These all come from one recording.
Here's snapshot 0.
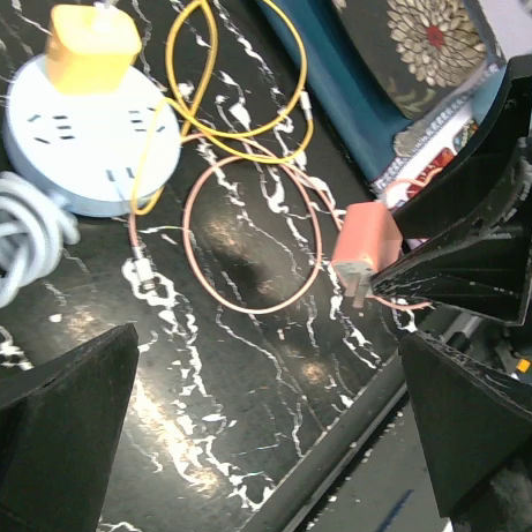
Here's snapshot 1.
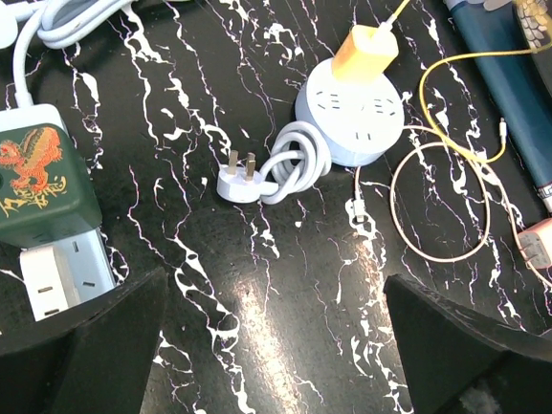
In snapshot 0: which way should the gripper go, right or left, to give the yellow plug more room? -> right
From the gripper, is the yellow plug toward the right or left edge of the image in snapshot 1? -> right
